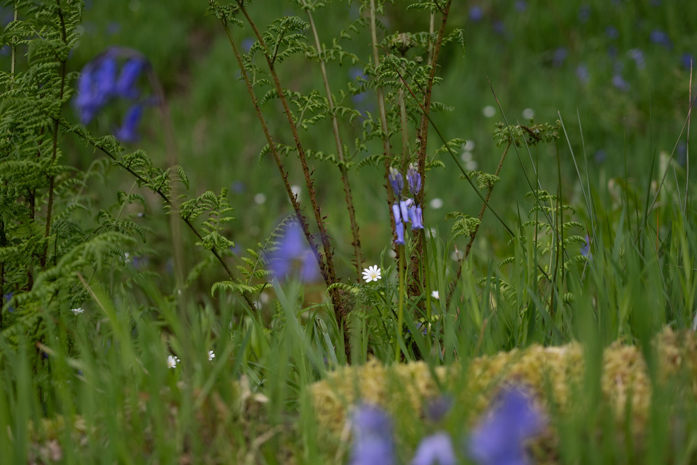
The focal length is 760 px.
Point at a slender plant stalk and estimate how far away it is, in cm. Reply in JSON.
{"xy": [339, 153], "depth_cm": 85.4}
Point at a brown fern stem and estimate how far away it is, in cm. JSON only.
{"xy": [473, 235], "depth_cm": 82.3}
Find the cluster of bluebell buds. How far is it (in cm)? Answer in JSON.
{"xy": [407, 204], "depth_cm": 71.6}
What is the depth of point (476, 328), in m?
0.713
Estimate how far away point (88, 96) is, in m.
0.759
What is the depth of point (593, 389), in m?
0.524
